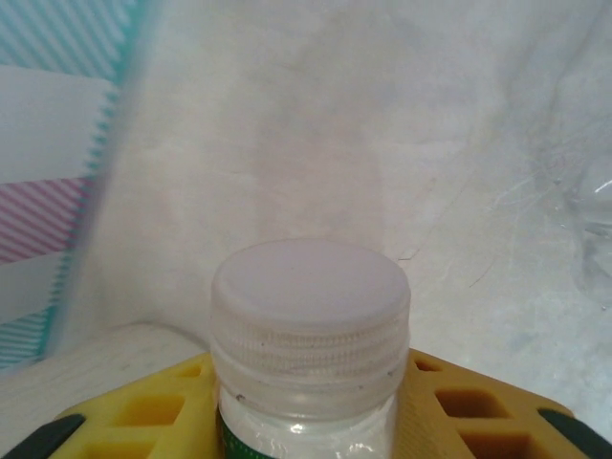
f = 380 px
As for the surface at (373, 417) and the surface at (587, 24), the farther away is the surface at (587, 24).
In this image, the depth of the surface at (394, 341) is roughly 7 cm.
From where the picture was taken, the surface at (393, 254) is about 18 cm away.
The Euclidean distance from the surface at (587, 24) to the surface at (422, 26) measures 6 cm.
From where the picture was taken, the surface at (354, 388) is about 6 cm away.
